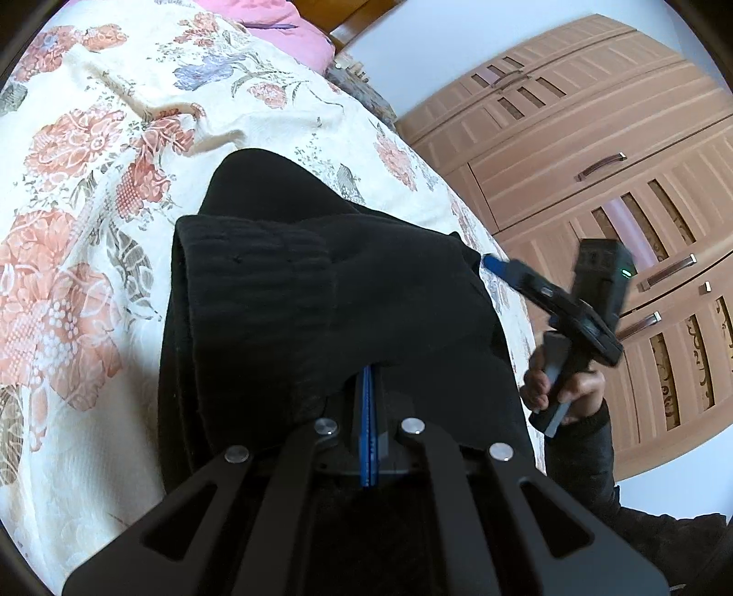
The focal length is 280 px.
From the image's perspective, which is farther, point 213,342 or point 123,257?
point 123,257

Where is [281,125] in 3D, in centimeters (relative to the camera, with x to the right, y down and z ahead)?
(-7.7, -16.0, 21.4)

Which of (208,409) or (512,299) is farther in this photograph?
(512,299)

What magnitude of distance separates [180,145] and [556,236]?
34.42 inches

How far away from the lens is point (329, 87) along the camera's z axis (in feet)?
1.069

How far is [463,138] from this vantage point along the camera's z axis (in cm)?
108.8

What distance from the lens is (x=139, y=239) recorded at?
10.7 cm

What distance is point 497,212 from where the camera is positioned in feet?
2.822

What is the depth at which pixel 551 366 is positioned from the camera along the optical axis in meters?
0.223

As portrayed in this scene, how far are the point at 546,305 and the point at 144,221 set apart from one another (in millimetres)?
266

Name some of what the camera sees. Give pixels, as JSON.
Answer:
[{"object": "wooden wardrobe", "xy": [596, 161]}, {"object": "floral bedspread", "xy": [83, 193]}, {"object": "black pants", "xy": [321, 294]}]

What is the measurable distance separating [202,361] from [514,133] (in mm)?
1249

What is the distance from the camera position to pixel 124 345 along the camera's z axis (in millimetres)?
88

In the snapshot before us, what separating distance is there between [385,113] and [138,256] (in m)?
1.545

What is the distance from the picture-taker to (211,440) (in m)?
0.075

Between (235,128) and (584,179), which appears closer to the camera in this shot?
(235,128)

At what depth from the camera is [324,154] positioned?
0.246 m

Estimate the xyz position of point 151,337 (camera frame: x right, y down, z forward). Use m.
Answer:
(-0.096, 0.016, 0.100)
